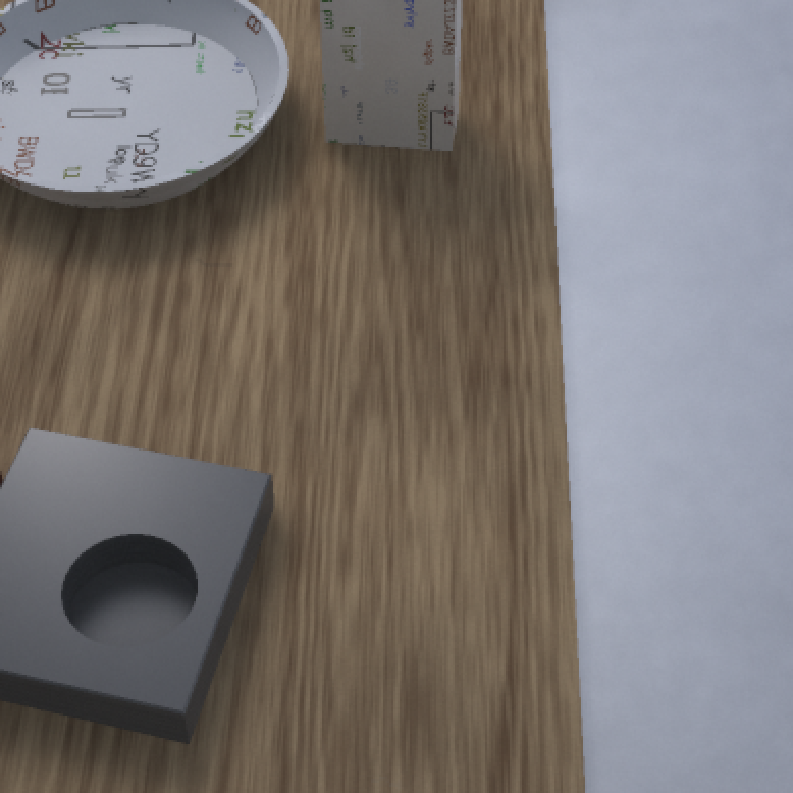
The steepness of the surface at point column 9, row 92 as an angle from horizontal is 0 degrees.
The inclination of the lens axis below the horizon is 49 degrees.
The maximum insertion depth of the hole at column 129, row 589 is 1.1 centimeters.
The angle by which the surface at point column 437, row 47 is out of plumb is 0 degrees.
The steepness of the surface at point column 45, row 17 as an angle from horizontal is 58 degrees.
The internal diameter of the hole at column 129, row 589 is 3.1 centimeters.
